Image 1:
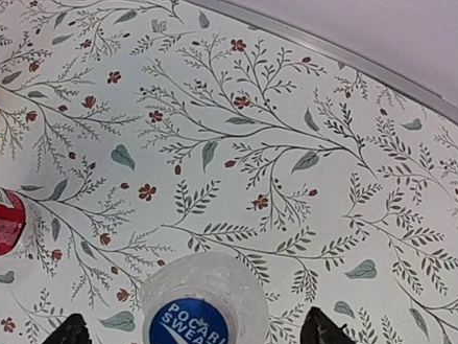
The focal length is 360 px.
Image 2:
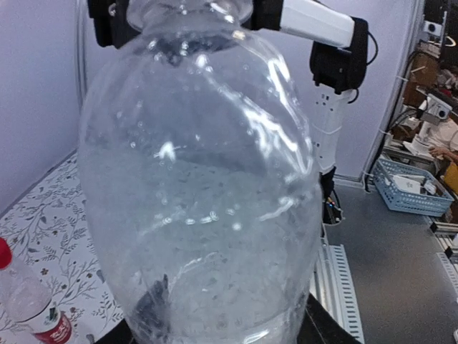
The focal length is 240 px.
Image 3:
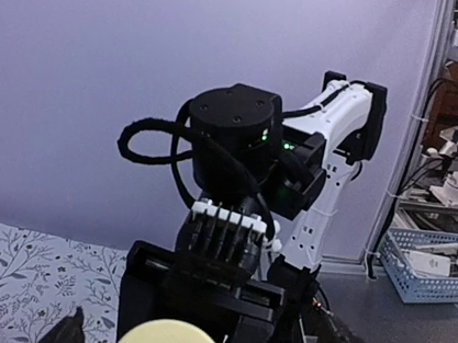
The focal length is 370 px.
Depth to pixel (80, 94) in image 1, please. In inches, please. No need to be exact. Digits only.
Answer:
15
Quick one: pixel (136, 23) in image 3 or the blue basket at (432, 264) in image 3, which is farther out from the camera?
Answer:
blue basket at (432, 264) in image 3
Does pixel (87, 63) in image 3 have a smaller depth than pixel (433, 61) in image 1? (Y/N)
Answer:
N.
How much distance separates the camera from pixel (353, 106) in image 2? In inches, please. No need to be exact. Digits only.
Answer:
26
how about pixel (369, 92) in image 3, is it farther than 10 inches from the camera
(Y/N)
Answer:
Y.
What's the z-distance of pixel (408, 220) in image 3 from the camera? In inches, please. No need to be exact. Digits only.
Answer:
45
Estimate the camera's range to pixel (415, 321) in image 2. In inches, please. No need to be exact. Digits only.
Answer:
13
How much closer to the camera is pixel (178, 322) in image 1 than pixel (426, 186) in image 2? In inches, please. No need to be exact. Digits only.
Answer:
22
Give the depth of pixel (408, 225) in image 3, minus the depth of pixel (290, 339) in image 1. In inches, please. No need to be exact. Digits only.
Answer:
32
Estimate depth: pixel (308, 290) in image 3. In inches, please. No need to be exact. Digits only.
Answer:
23
